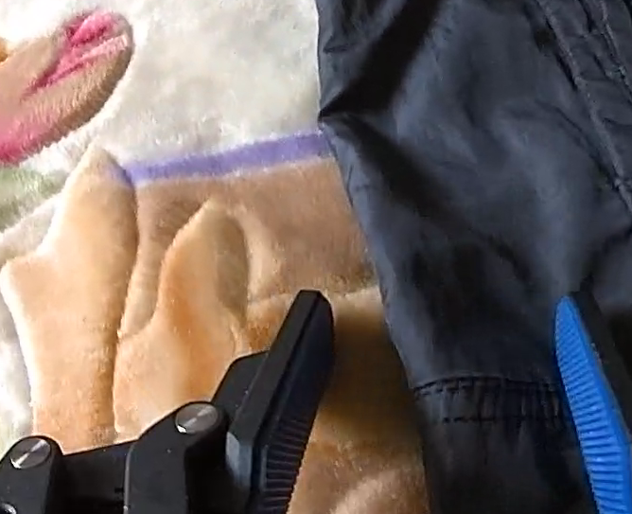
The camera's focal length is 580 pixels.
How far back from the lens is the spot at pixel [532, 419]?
4.3 in.

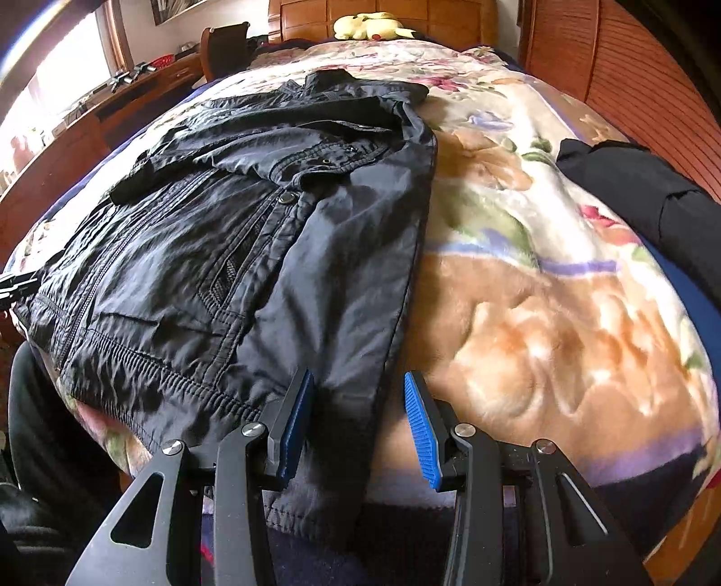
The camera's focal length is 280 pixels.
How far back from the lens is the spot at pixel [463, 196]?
8.7 in.

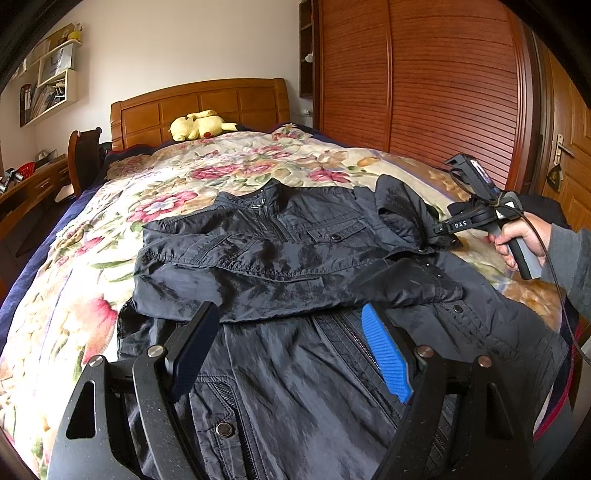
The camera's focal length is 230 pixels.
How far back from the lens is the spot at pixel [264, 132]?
61.0 in.

